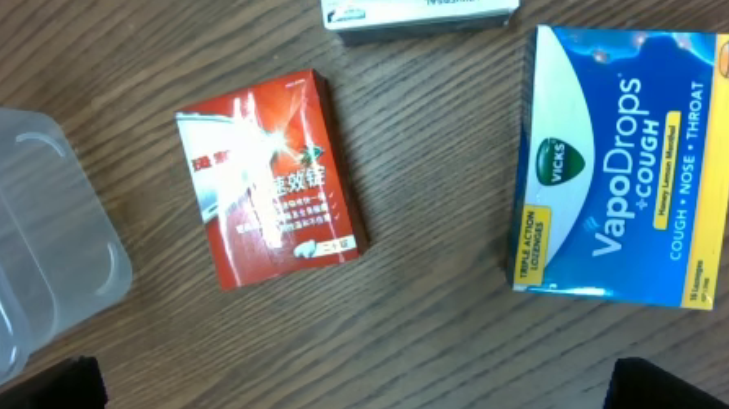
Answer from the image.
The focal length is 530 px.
The distance between the camera and the point at (426, 246) comes out to 26.2 cm.
From where the picture was taken, the point at (392, 147) is about 25.9 cm away.
The distance from the point at (403, 132) to the point at (392, 147) is 0.9 cm.
The camera is separated from the point at (403, 132) by 25.7 cm.
Seen from the camera, the point at (375, 113) lies at a depth of 25.8 cm.
The estimated depth of the point at (230, 109) from the camera is 23.6 cm.
